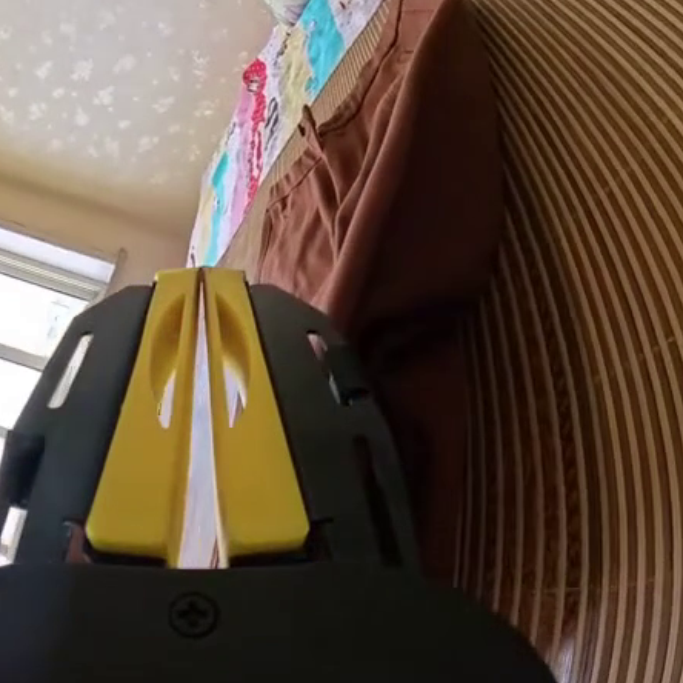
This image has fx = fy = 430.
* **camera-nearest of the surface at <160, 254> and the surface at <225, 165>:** the surface at <225, 165>
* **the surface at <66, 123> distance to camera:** 1.5m
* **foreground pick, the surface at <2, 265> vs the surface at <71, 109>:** the surface at <71, 109>
